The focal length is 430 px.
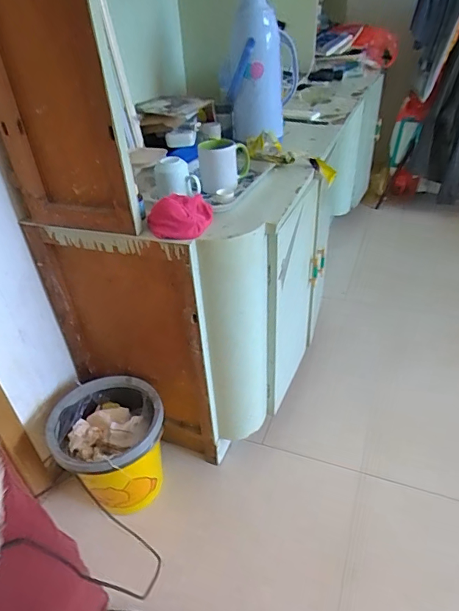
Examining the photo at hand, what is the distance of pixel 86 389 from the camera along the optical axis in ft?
3.593

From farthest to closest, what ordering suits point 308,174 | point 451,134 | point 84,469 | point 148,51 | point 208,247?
point 451,134
point 148,51
point 308,174
point 84,469
point 208,247

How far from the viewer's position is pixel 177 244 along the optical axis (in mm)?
787

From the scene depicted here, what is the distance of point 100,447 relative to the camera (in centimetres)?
99.5

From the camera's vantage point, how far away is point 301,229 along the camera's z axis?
3.386ft

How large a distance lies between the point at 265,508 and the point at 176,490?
0.235 m

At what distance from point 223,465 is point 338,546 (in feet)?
1.130

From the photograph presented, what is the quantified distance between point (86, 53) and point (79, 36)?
0.021m

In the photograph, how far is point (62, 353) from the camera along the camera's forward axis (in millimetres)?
1089

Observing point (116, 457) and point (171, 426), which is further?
point (171, 426)

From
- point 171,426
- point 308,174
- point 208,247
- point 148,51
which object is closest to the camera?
point 208,247

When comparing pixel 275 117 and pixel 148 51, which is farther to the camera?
pixel 148 51

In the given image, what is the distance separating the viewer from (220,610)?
0.899 meters

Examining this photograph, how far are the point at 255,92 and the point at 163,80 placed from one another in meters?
0.380

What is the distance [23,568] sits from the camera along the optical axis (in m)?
0.482

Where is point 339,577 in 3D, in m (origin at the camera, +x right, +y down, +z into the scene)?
(0.248, 0.618, 0.952)

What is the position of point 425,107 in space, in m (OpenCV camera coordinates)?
(0.901, -0.911, 2.046)

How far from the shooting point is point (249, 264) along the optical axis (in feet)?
2.834

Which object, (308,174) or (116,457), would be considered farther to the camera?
(308,174)

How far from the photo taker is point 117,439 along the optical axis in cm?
101.0

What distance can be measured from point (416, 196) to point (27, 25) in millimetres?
2106

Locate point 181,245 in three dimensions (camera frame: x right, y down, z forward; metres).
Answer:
(-0.087, -0.107, 0.784)

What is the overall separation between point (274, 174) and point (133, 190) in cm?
40.0
